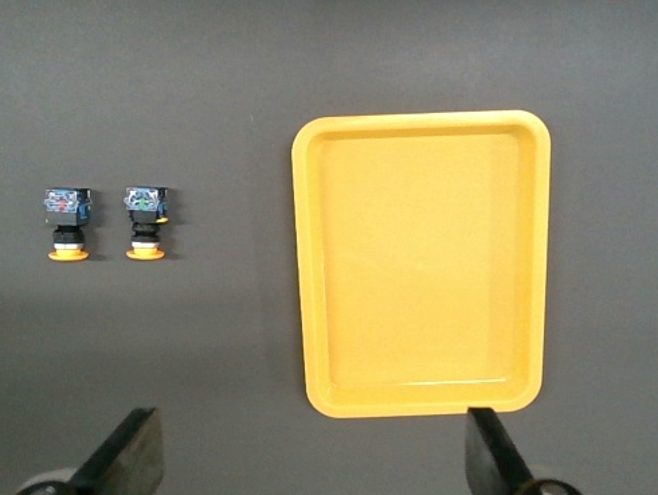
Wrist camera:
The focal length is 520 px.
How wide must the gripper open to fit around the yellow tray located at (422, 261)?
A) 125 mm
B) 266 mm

B)

